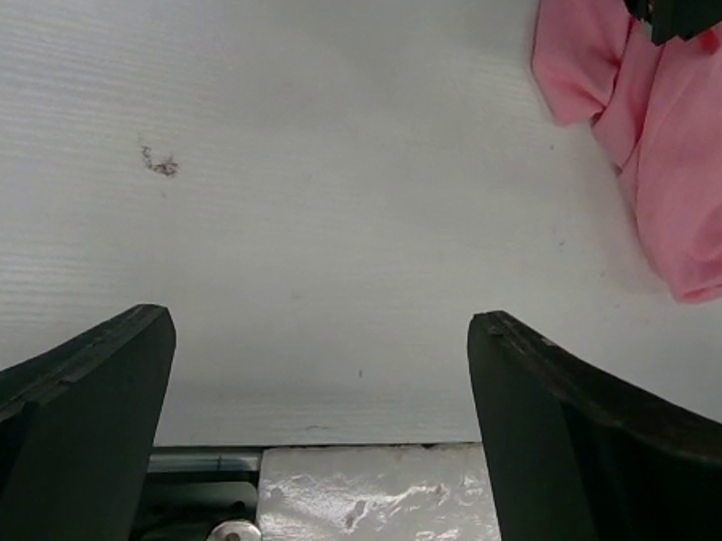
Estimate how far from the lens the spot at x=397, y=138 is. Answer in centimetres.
30 cm.
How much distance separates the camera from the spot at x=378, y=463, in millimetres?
352 mm.
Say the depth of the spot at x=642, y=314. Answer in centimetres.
38 cm.
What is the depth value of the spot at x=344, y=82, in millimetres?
289 mm.
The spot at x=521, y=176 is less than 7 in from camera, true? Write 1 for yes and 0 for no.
0
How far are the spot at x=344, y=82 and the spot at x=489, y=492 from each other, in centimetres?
25 cm.
